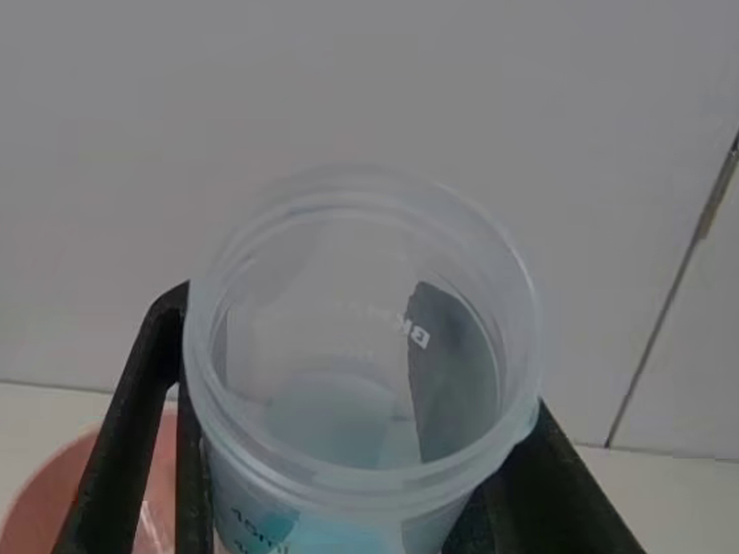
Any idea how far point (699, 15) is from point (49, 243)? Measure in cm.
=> 29.9
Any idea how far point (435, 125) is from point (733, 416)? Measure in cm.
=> 24.3
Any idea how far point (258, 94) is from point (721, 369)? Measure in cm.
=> 27.1
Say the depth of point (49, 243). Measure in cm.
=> 41.6
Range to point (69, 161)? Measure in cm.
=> 37.9
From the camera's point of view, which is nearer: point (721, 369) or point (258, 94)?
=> point (258, 94)
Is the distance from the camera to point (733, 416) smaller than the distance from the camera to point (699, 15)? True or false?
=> false
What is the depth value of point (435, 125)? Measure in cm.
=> 36.1
